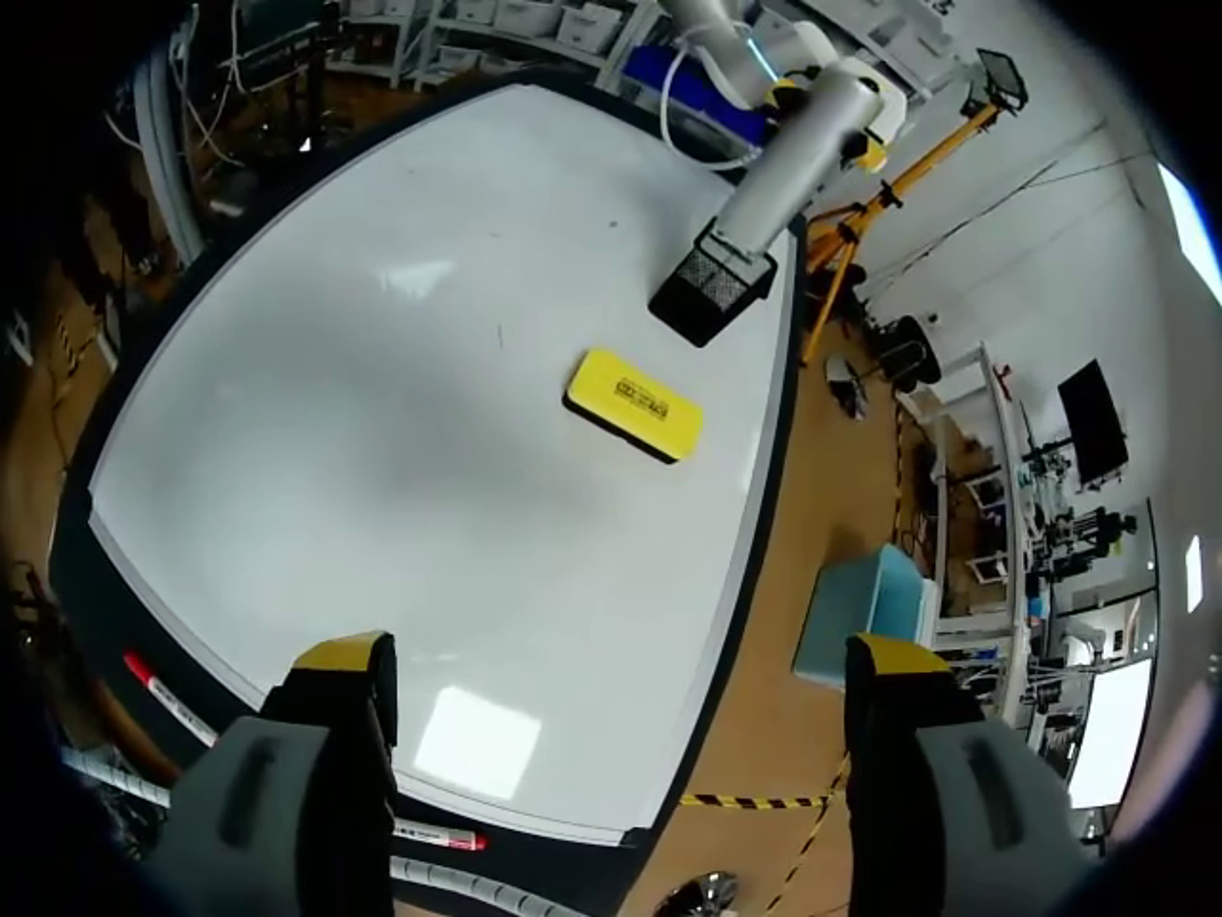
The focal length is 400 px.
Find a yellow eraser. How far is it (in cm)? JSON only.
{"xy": [608, 390], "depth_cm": 30.3}
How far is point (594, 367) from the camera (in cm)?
30.5
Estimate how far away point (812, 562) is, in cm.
142.3
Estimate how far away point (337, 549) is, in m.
0.215
